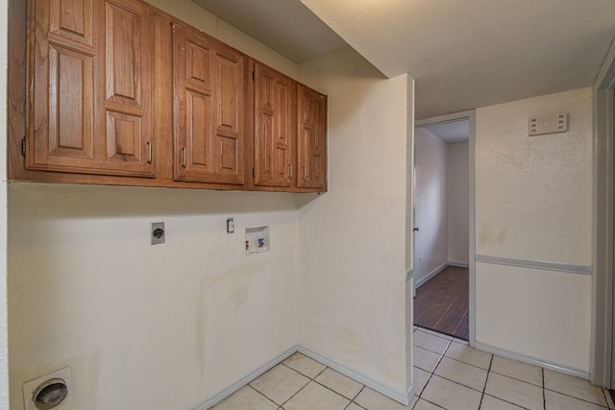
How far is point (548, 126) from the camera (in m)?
2.129
